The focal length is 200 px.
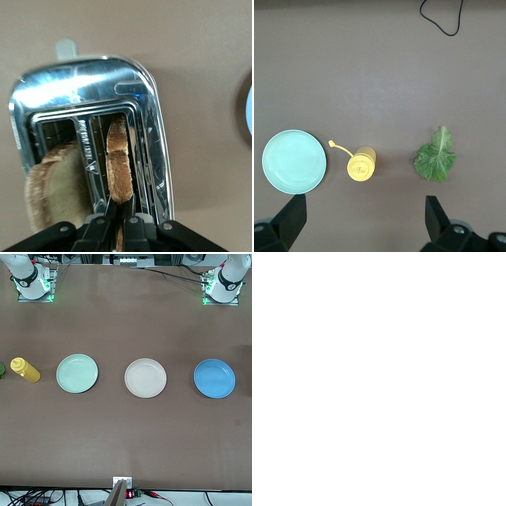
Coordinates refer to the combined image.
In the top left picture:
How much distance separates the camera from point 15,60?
38.4cm

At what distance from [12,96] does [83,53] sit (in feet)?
0.63

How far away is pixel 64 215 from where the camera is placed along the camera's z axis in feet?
0.65

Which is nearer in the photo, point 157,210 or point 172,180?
point 157,210

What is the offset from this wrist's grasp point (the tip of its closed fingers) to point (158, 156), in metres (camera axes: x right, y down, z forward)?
(0.035, -0.033, 0.038)

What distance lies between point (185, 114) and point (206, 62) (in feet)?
0.31

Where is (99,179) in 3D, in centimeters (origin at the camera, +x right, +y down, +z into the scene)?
(-2.7, 5.6, 21.3)

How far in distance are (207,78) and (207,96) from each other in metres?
0.03

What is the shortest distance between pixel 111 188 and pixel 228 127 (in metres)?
0.29

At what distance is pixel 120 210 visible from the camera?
141mm

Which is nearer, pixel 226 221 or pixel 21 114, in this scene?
pixel 21 114

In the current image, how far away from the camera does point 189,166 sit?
386 mm

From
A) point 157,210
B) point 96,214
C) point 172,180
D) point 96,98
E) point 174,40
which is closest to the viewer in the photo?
point 96,214

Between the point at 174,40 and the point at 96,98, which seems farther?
the point at 174,40

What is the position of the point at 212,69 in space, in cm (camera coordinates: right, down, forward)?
(15.0, -9.8, 34.3)

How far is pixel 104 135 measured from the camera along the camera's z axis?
22.0 centimetres

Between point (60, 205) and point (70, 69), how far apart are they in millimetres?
128

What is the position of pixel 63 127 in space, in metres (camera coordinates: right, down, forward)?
(-0.069, 0.002, 0.229)

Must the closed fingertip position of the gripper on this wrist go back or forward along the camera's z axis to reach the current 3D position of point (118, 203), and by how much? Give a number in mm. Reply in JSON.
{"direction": "back", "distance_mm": 19}

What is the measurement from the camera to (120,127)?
0.18 m

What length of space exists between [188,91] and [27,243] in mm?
324

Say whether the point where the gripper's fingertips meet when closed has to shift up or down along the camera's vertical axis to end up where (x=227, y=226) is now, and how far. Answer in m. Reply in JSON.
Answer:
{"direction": "down", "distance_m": 0.144}

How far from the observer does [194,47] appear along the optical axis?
1.115 ft

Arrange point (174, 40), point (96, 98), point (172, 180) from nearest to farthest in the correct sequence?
point (96, 98), point (174, 40), point (172, 180)

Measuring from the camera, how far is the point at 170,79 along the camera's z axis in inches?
14.02

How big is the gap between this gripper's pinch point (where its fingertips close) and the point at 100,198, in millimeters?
61

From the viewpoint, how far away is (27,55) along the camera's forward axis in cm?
38.0
